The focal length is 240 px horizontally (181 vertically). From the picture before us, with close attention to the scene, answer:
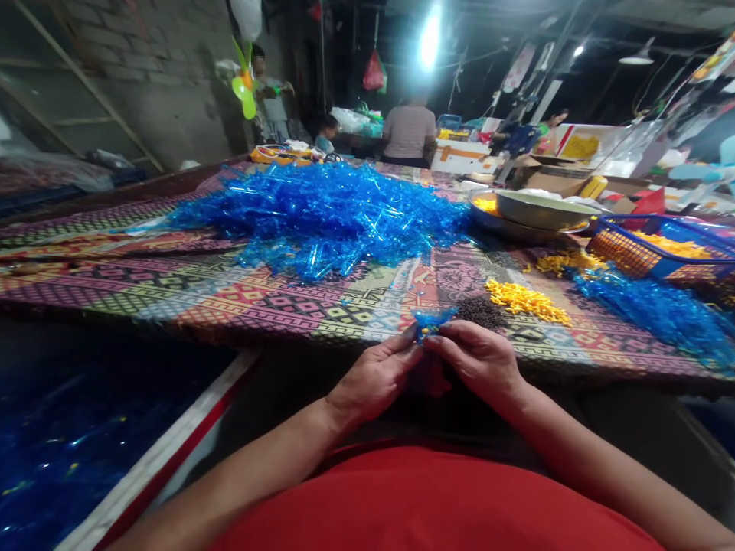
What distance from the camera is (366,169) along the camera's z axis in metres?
0.631

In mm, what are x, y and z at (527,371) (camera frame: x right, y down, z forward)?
(253, 203, 362)

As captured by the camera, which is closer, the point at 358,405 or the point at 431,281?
the point at 358,405

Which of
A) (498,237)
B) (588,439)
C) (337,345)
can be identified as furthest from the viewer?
(498,237)

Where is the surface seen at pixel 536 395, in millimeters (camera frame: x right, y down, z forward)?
(162, 152, 217)

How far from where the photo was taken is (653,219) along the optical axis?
58.7cm

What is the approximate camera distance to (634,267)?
1.678ft

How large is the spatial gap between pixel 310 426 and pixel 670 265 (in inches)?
29.54

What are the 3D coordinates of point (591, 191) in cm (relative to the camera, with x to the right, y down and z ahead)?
(97.8, -48.6, 96.6)

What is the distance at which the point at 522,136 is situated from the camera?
0.909 meters

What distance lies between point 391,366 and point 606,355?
1.232 feet

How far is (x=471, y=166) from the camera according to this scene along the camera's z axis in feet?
6.834

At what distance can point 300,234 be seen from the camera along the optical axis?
56.7 cm

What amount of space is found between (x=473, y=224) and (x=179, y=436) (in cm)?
82.4

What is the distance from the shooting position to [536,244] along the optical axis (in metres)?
0.659

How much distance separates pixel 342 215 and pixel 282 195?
0.149 m

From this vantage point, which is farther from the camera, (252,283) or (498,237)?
(498,237)

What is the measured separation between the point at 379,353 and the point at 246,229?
1.617 feet

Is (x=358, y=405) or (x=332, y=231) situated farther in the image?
(x=332, y=231)

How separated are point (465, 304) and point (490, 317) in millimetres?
49

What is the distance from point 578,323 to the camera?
40.8 centimetres

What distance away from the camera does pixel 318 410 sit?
23.6 cm

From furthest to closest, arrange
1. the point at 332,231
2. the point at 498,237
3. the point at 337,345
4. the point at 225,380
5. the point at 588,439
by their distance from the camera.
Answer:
the point at 498,237
the point at 332,231
the point at 225,380
the point at 337,345
the point at 588,439
